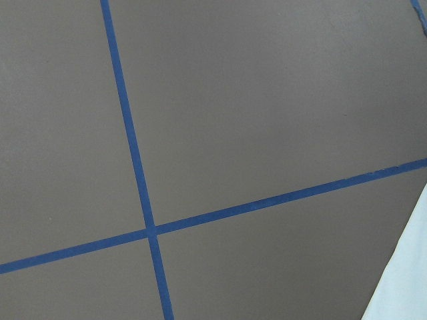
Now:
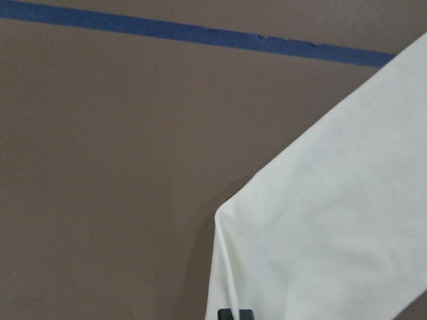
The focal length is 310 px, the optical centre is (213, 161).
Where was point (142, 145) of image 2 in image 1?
[338, 244]
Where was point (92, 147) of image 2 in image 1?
[317, 253]
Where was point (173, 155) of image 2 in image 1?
[354, 243]
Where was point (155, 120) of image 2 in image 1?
[340, 230]
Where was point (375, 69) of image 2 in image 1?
out of view
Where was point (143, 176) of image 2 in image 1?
[345, 259]
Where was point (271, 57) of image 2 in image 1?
[380, 179]
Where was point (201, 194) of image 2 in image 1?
[375, 258]
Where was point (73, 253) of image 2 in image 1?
[328, 308]
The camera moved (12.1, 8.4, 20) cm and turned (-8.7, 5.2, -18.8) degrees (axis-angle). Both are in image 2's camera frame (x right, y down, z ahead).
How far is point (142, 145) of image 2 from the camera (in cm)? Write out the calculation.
In image 1: (338, 244)
Lens distortion: small
With the camera's turn undone = (338, 244) rotated by (8.7, -5.2, 18.8) degrees = (279, 223)
Disparity in x = 279 − 142 = 137 px
Pixels from centre = 279 − 213 = 66 px
Depth = (focal length × move right − pixels from centre × move ahead) ÷ disparity = (310 × 12.1 − 66 × 20) ÷ 137 = (3751 − 1320) ÷ 137 = 2431 ÷ 137 = 17.7 cm
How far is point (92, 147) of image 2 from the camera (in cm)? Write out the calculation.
In image 1: (317, 253)
Lens distortion: small
With the camera's turn undone = (317, 253) rotated by (8.7, -5.2, 18.8) degrees = (258, 225)
Disparity in x = 258 − 92 = 166 px
Pixels from centre = 258 − 213 = 45 px
Depth = (focal length × move right − pixels from centre × move ahead) ÷ disparity = (310 × 12.1 − 45 × 20) ÷ 166 = (3751 − 900) ÷ 166 = 2851 ÷ 166 = 17.2 cm
